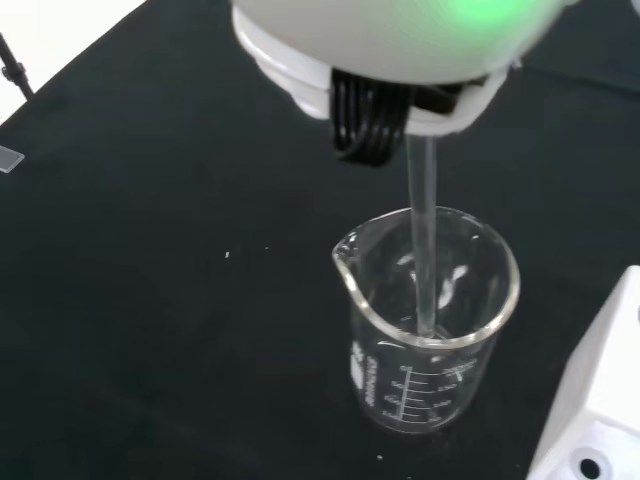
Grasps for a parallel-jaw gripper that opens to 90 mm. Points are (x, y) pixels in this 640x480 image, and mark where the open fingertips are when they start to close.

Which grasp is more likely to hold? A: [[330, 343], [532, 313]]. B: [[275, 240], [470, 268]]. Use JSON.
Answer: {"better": "A", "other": "finger_hits_object"}

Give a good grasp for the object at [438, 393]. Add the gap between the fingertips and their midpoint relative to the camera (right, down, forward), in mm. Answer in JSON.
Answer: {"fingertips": [[313, 289], [525, 323]], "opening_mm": 90, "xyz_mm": [40, 28, 262]}

